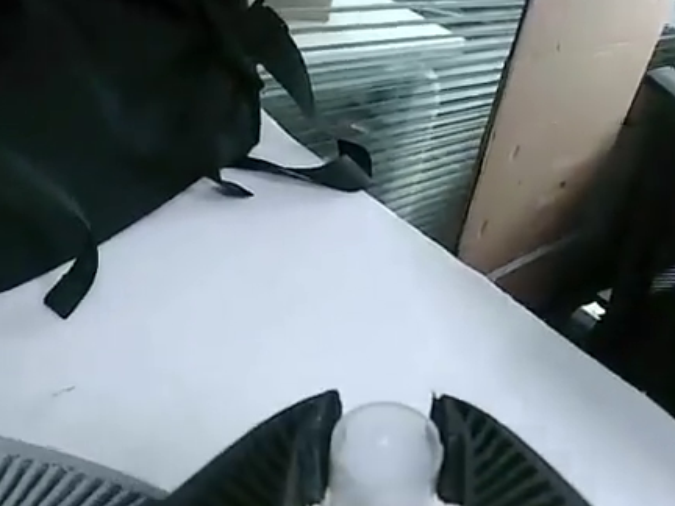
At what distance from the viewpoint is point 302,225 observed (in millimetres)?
627

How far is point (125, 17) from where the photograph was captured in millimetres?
574

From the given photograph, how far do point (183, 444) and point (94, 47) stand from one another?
0.311 metres

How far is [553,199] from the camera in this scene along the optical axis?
4.104 feet

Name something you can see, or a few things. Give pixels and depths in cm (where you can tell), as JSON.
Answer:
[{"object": "black backpack", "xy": [39, 99], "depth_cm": 52.1}, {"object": "pale wooden board", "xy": [585, 81]}]

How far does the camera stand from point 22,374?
1.480ft

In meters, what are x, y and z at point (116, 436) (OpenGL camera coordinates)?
(-0.130, -0.108, -0.423)

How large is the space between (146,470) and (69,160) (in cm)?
25.1

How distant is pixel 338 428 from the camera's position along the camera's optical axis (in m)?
0.129

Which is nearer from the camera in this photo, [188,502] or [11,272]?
[188,502]

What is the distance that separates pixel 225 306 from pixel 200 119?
198 mm

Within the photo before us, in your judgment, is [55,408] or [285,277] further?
[285,277]

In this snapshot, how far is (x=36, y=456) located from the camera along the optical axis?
0.151 meters

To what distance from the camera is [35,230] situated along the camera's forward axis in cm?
51.5

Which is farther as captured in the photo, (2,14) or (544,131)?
(544,131)

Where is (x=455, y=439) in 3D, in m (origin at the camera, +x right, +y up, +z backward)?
(0.021, -0.033, -0.122)

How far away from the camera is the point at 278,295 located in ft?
1.791

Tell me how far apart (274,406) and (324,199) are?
0.261m
